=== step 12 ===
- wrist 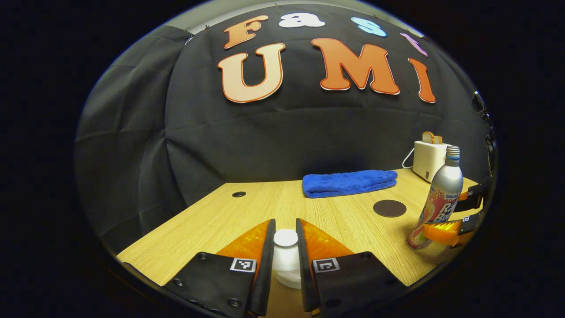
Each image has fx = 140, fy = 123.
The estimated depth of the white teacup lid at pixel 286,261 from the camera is 0.081 meters.
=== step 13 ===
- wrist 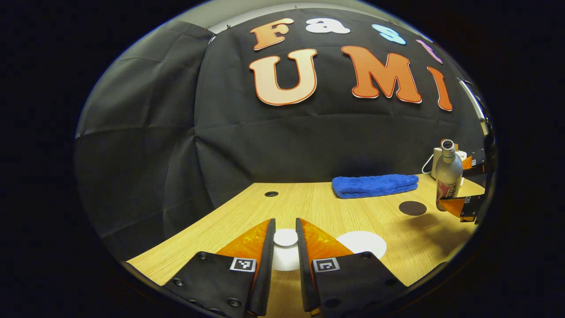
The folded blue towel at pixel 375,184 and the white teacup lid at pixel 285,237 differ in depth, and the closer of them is the white teacup lid.
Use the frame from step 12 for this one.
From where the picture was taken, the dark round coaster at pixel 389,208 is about 0.272 meters away.
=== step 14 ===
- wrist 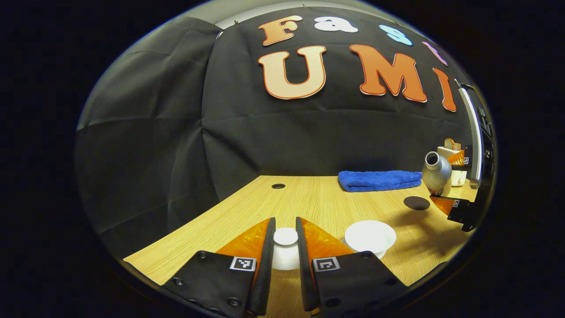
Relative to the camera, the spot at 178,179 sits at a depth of 0.461 meters.
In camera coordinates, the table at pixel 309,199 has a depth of 0.443 meters.
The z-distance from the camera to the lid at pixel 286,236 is 0.106 meters.
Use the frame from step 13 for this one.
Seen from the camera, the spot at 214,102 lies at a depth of 0.592 meters.
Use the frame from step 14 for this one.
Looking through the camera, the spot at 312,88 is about 0.519 meters away.
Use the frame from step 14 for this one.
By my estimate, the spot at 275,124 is 0.608 meters from the camera.
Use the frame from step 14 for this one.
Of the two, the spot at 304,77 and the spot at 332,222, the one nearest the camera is the spot at 332,222.
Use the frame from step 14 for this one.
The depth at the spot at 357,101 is 0.483 meters.
